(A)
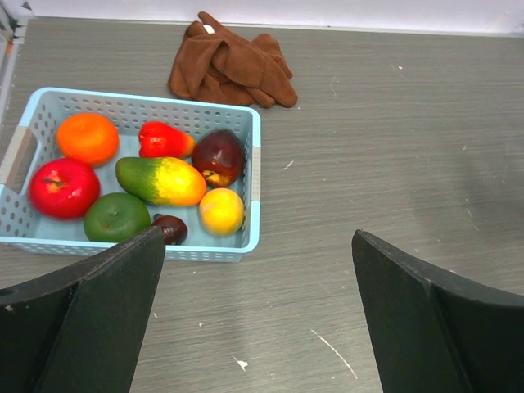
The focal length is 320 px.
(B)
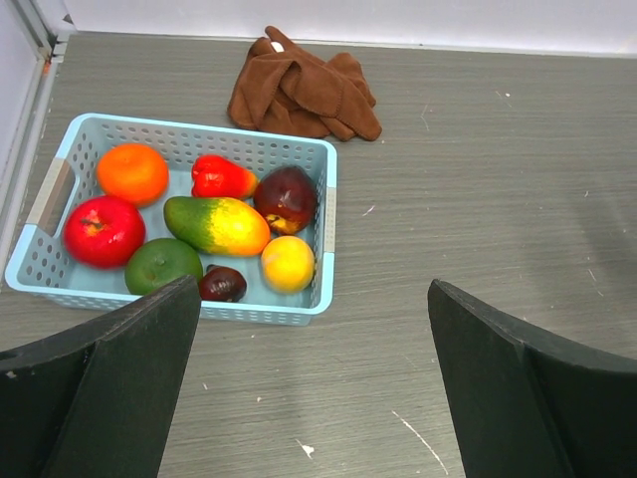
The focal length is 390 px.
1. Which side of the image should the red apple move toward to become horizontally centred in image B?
right
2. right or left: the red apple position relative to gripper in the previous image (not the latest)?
left
